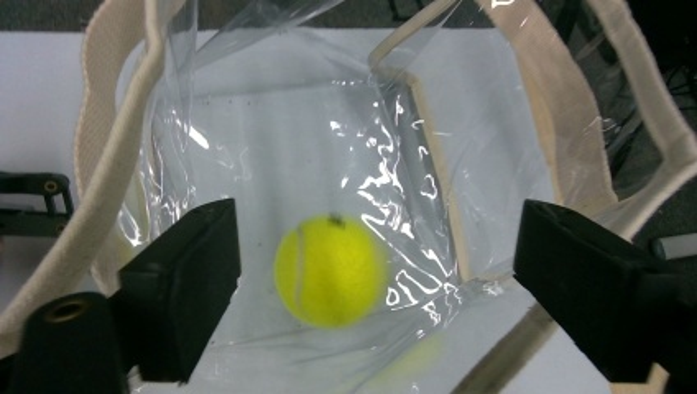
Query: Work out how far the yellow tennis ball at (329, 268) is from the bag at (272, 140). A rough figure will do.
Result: 12 cm.
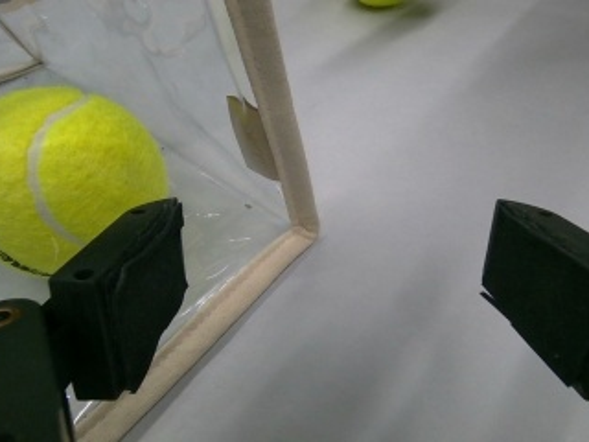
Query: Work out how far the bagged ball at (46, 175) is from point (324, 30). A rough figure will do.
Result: 23 cm.
